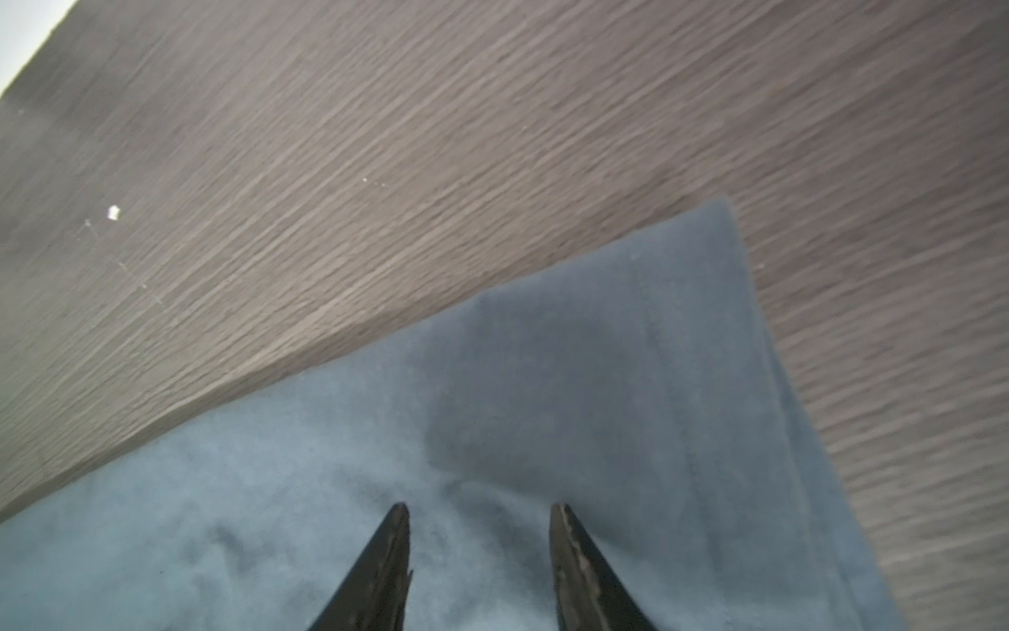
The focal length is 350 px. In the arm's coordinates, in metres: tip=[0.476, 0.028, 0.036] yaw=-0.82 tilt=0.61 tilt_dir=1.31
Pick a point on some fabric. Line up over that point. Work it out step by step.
Fabric: at (597, 388)
Where the gripper would land: (498, 492)
Error right in the picture: about 0.029 m
Error up in the picture: about 0.031 m
Picture right, in the arm's axes = (cos(yaw), sin(yaw)) = (cos(-0.82), sin(-0.82)) = (0.682, -0.731)
Picture up, in the arm's axes = (-sin(yaw), cos(yaw)) = (0.731, 0.682)
Move = error right * picture right + error up * picture up = 0.029 * (0.682, -0.731) + 0.031 * (0.731, 0.682) = (0.042, 0.000) m
New position = tip + move = (0.476, 0.028) + (0.042, 0.000) = (0.518, 0.028) m
Distance to move = sqrt(0.042^2 + 0.000^2) = 0.042 m
Lined up to begin with (within 0.02 m)? 0.042 >= 0.02, so no
